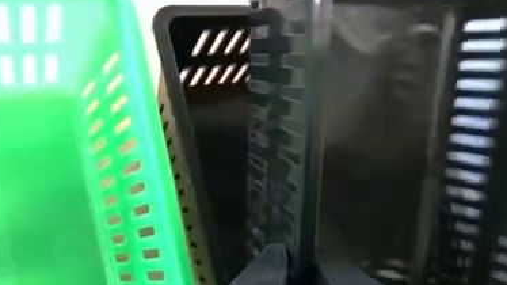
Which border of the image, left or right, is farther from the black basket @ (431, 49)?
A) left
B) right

A)

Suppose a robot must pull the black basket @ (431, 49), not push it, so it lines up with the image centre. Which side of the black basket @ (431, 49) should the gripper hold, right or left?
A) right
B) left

B)

